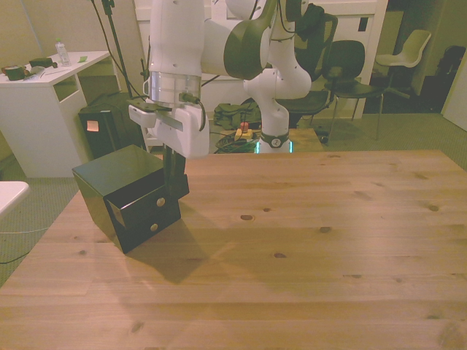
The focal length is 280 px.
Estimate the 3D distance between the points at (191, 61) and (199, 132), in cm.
11.6
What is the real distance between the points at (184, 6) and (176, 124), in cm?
17.3
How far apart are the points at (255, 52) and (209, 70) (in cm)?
9.5
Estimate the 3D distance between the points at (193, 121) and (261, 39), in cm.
18.3
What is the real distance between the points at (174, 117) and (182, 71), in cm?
7.2
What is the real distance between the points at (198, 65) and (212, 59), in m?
0.041
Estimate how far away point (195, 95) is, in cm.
47.1
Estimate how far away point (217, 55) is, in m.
0.485
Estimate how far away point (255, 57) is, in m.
0.473
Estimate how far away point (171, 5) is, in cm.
40.8
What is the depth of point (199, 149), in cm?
44.1
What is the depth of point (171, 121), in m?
0.485
